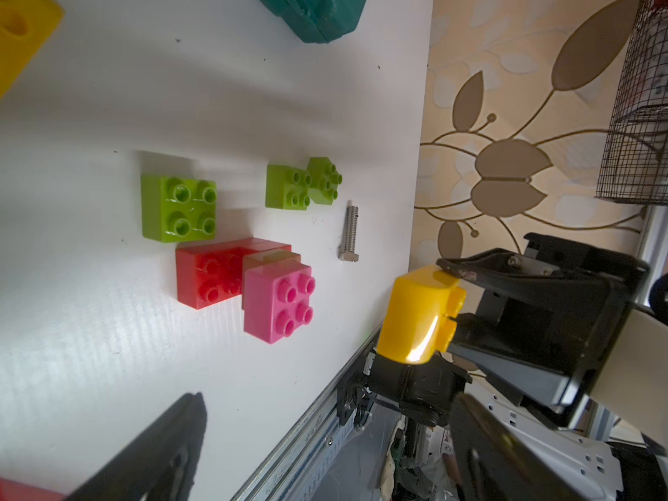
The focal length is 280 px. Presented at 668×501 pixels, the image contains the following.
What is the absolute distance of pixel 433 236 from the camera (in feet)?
2.302

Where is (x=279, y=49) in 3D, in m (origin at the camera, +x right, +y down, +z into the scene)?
(-0.042, -0.143, 0.212)

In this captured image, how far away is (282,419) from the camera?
11.29 inches

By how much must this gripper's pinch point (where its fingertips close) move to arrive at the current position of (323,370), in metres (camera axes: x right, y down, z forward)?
(-0.012, 0.091, 0.258)

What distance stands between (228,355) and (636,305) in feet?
0.831

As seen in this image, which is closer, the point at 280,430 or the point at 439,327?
the point at 439,327

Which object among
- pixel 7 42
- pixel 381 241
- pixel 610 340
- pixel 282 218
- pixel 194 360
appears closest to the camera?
pixel 7 42

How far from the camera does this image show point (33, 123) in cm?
10.7

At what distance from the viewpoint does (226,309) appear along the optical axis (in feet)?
0.665

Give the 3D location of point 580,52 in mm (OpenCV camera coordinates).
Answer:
(442, -333, 508)

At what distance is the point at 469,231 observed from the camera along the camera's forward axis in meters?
0.658

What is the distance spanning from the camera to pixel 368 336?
478 millimetres

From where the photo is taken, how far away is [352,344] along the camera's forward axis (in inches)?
16.66

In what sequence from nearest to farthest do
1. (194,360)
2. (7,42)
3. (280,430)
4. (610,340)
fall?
1. (7,42)
2. (610,340)
3. (194,360)
4. (280,430)

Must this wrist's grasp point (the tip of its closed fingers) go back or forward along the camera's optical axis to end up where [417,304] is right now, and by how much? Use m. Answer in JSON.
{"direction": "forward", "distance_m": 0.031}

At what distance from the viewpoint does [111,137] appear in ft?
0.422

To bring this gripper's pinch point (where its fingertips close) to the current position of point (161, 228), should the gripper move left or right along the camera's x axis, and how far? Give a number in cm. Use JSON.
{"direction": "left", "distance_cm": 8.5}

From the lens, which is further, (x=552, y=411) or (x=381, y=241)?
(x=381, y=241)

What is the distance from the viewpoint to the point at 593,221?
0.542 meters

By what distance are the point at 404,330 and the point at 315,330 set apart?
20.7 centimetres

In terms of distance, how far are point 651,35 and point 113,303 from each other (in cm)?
65.6

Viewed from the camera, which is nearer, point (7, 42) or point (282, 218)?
point (7, 42)

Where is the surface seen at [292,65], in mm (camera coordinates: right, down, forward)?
(-34, -141, 227)

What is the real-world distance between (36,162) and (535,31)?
746 mm

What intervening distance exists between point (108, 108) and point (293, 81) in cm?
14.4

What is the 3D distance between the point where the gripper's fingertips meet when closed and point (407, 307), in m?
0.055
